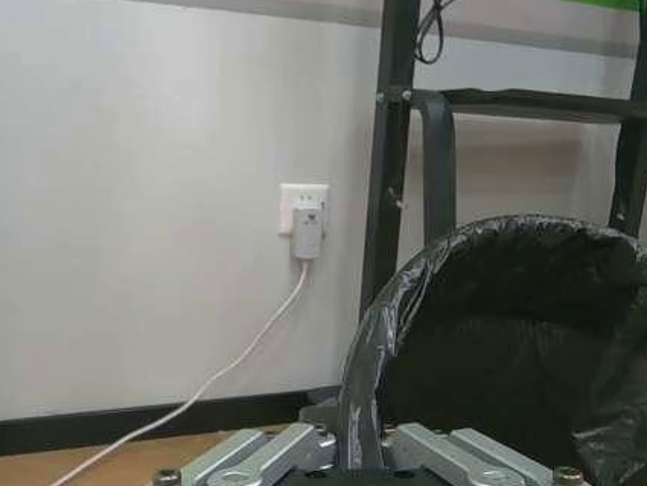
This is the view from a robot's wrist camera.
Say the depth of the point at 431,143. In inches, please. 31.0 inches.
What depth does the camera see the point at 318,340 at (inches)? 42.8 inches.
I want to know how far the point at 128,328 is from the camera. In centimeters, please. 96.2 centimeters.
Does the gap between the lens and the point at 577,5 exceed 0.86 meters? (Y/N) Y.
